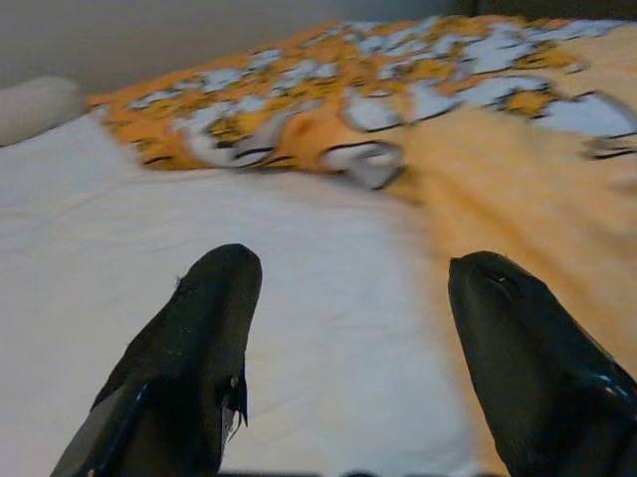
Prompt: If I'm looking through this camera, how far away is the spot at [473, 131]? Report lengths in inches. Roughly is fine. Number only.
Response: 15

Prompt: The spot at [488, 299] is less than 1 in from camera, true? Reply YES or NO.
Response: NO.

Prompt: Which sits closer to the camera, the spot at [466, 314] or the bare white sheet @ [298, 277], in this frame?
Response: spot at [466, 314]

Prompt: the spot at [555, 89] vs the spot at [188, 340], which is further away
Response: spot at [555, 89]

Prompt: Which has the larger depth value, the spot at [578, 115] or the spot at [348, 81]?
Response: spot at [348, 81]

